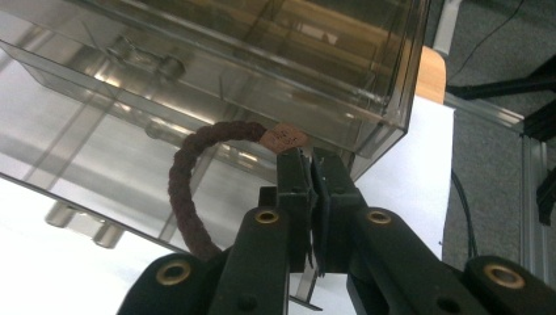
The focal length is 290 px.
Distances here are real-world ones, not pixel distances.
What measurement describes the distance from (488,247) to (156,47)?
1.141 metres

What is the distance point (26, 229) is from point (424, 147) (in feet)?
0.936

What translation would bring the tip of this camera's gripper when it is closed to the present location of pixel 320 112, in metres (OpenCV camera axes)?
(0.010, -0.026, 0.012)

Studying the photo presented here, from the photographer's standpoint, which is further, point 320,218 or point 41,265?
point 41,265

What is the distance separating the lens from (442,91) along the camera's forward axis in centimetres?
29.0

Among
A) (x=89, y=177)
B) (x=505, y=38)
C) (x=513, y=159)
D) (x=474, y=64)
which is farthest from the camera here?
(x=505, y=38)

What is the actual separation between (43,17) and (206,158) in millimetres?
116

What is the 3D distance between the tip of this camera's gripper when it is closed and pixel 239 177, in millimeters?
99

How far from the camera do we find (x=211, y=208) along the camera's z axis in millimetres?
192

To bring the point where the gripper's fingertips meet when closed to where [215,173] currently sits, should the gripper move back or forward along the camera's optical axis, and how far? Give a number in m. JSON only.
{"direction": "forward", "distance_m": 0.090}

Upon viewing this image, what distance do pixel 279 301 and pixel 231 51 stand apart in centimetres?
10.0

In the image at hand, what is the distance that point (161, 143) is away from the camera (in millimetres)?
207

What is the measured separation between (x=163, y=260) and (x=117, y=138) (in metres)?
0.174

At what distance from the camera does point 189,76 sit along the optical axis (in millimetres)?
138

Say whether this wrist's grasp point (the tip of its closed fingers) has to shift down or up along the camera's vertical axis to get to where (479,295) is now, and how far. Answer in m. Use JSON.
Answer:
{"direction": "down", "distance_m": 0.020}

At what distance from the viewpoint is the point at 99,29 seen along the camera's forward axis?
13.4cm

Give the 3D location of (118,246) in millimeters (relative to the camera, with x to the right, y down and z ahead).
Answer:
(-98, 55, 175)

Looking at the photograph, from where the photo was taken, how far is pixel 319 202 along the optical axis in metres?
0.083

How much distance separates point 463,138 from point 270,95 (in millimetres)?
1208

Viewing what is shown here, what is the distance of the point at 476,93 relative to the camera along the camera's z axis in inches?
44.05

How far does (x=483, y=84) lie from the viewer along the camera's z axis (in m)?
1.115

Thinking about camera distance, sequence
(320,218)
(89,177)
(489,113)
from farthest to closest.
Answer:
(489,113) > (89,177) > (320,218)

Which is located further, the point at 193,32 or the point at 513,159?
the point at 513,159

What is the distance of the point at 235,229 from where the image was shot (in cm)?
18.8

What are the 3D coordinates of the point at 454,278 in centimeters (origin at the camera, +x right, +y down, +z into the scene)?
(3.3, 2.3, 5.3)

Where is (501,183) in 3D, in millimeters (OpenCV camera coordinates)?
(818, 95, 1032)

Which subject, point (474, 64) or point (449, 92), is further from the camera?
point (474, 64)
